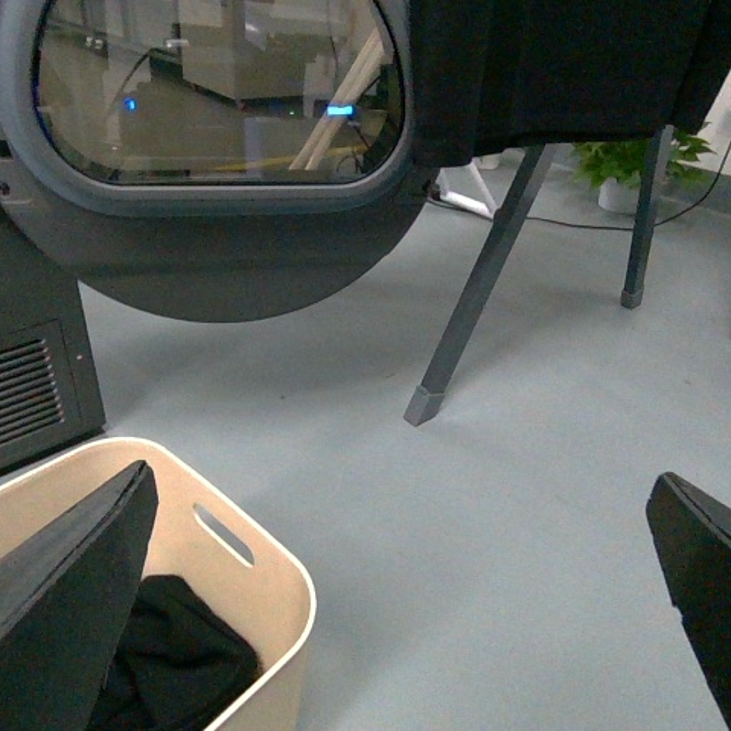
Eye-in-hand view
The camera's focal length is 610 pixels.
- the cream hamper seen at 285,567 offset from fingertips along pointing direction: 0.249 meters.
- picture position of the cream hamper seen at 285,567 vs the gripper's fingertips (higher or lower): Lower.
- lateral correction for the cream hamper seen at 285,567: Left.
